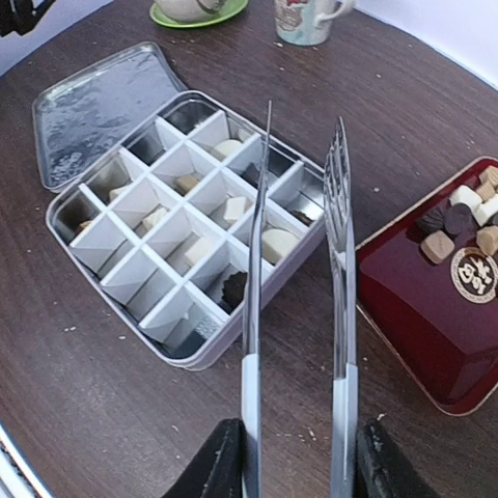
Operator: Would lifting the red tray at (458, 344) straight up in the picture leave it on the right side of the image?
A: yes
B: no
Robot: A
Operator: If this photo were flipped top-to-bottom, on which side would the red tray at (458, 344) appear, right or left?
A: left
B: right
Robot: B
